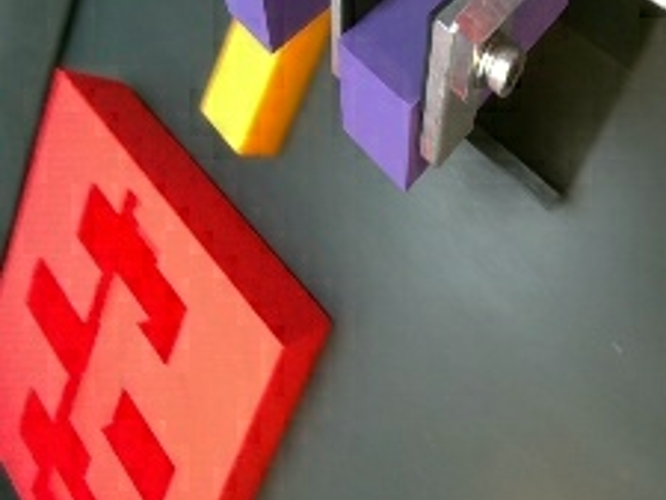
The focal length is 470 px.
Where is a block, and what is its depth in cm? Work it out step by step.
Position in the image: (253, 96)
Edges: (220, 59), (303, 90)
Size in pixels = sqrt((303 - 220)**2 + (90 - 59)**2) = 89 px
Physical size ~ 5.2 cm
Distance = focal length * physical size / size in pixels = 470 * 5.2 / 89 = 27.5 cm
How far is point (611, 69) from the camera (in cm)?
21.6
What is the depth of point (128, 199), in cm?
29.7
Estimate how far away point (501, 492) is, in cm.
24.6
